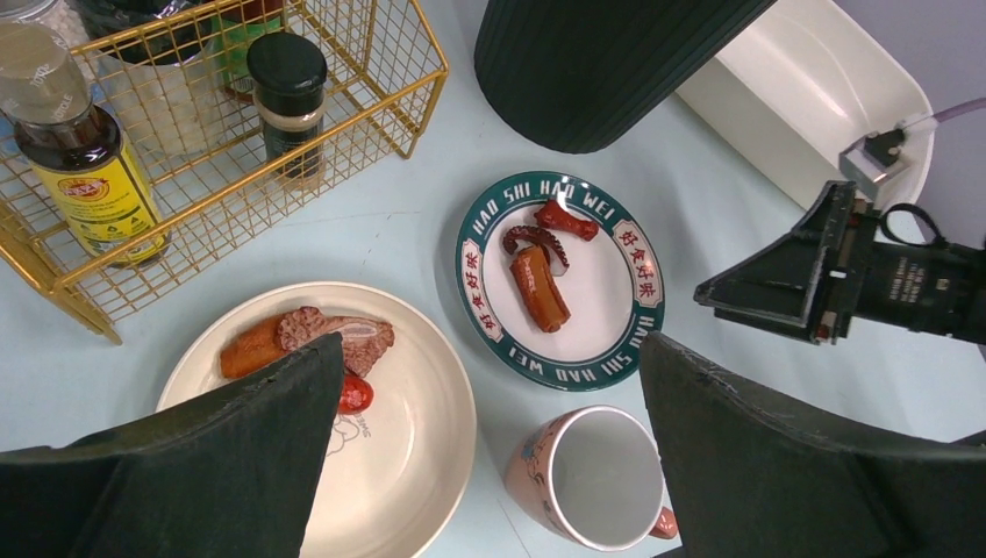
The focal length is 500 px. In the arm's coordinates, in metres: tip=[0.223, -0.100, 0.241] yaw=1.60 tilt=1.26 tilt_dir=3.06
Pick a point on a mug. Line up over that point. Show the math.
Mug: pixel (584, 479)
Going straight down, the gripper lands at: (383, 420)
Gap right in the image ≈ 0.142 m
Gap up in the image ≈ -0.040 m
Image right, in the arm's axes = (cos(yaw), sin(yaw)) = (cos(1.60), sin(1.60)) = (-0.029, 1.000)
Image up, in the arm's axes = (-sin(yaw), cos(yaw)) = (-1.000, -0.029)
Move = gap right × image right + gap up × image up = 0.142 × (-0.029, 1.000) + (-0.040) × (-1.000, -0.029) = (0.036, 0.143) m
Goal = tip + move = (0.223, -0.100) + (0.036, 0.143) = (0.259, 0.043) m
Length of the move = √(0.036² + 0.143²) = 0.147 m
Already lined up (within 0.02 m)? 0.147 ≥ 0.02, so no
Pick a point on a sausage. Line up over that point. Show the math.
Sausage: pixel (528, 267)
Going straight down, the gripper lands at: (383, 420)
Gap right in the image ≈ 0.108 m
Gap up in the image ≈ 0.126 m
Image right, in the arm's axes = (cos(yaw), sin(yaw)) = (cos(1.60), sin(1.60)) = (-0.029, 1.000)
Image up, in the arm's axes = (-sin(yaw), cos(yaw)) = (-1.000, -0.029)
Move = gap right × image right + gap up × image up = 0.108 × (-0.029, 1.000) + 0.126 × (-1.000, -0.029) = (-0.129, 0.104) m
Goal = tip + move = (0.223, -0.100) + (-0.129, 0.104) = (0.094, 0.004) m
Length of the move = √((-0.129)² + 0.104²) = 0.166 m
Already lined up (within 0.02 m)? 0.166 ≥ 0.02, so no
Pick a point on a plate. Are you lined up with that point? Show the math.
Plate: pixel (577, 359)
Going straight down, the gripper lands at: (383, 420)
Gap right in the image ≈ 0.159 m
Gap up in the image ≈ 0.055 m
Image right, in the arm's axes = (cos(yaw), sin(yaw)) = (cos(1.60), sin(1.60)) = (-0.029, 1.000)
Image up, in the arm's axes = (-sin(yaw), cos(yaw)) = (-1.000, -0.029)
Move = gap right × image right + gap up × image up = 0.159 × (-0.029, 1.000) + 0.055 × (-1.000, -0.029) = (-0.060, 0.157) m
Goal = tip + move = (0.223, -0.100) + (-0.060, 0.157) = (0.163, 0.057) m
Length of the move = √((-0.060)² + 0.157²) = 0.168 m
Lined up (within 0.02 m)? 0.168 ≥ 0.02, so no
